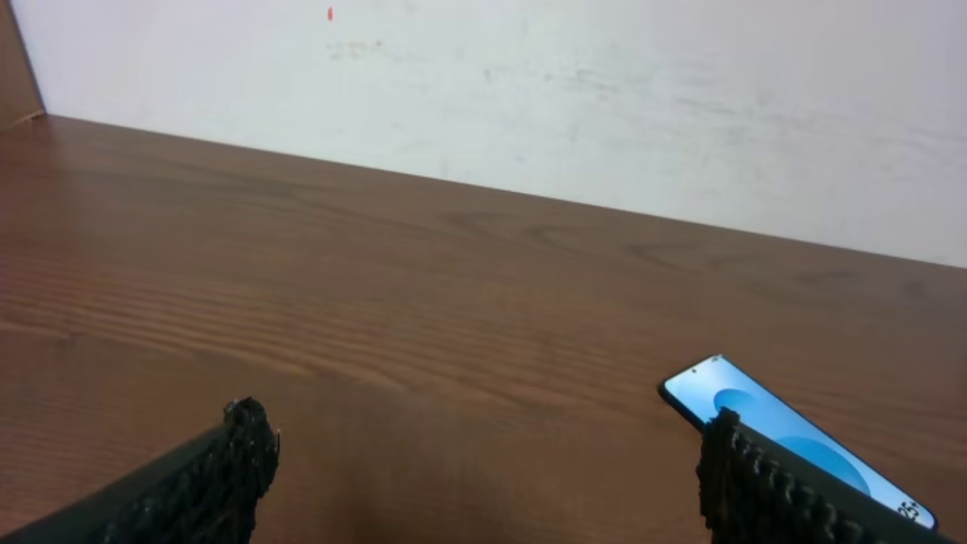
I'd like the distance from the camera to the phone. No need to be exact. 356 mm.
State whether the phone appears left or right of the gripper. Right.
